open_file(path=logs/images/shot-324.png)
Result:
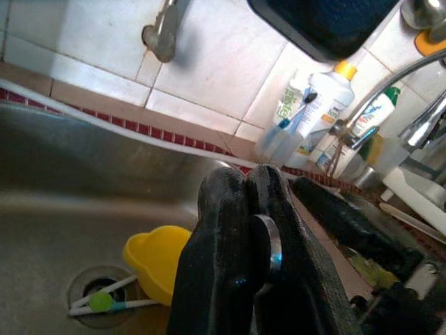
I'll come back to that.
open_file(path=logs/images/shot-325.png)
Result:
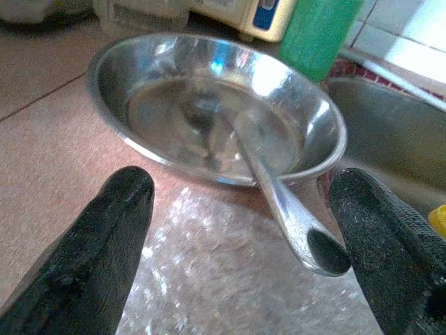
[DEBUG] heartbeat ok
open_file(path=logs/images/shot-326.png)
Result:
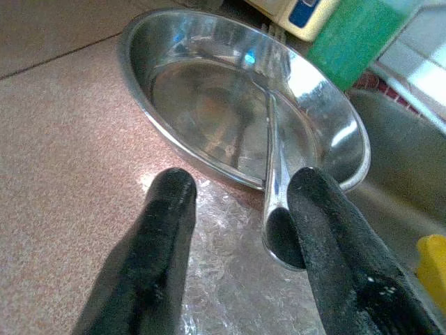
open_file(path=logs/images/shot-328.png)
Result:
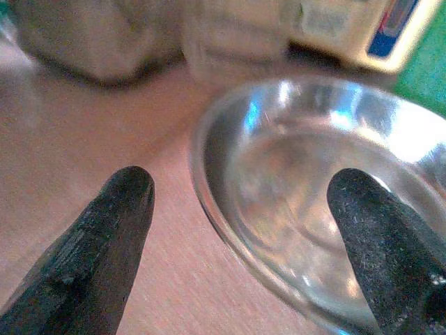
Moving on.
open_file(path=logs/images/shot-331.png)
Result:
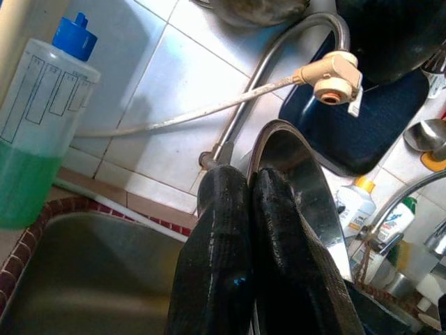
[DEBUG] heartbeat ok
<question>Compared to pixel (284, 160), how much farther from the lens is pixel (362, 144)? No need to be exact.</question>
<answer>~35 cm</answer>
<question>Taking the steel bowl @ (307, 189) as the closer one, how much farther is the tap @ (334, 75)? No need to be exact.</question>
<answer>~8 cm</answer>
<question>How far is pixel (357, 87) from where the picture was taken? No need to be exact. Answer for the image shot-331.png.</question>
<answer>~31 cm</answer>
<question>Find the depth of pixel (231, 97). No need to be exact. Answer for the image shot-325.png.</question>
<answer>~22 cm</answer>
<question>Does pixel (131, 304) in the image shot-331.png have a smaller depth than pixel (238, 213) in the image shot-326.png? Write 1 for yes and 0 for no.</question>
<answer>0</answer>
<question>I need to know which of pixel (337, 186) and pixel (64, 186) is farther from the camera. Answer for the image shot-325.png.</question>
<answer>pixel (64, 186)</answer>
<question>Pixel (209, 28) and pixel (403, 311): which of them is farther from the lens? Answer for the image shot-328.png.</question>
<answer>pixel (209, 28)</answer>
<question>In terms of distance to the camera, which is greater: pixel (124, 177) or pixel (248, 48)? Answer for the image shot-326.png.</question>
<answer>pixel (248, 48)</answer>
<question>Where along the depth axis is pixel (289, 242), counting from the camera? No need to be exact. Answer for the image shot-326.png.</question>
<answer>~10 cm</answer>
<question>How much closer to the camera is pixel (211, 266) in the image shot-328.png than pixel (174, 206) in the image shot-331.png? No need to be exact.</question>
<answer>39 cm</answer>
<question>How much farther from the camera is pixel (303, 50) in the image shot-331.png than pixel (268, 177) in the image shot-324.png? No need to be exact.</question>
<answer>41 cm</answer>
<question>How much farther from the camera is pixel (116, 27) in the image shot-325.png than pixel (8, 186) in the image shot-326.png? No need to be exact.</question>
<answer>14 cm</answer>
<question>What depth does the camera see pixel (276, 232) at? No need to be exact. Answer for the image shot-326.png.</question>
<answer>~10 cm</answer>
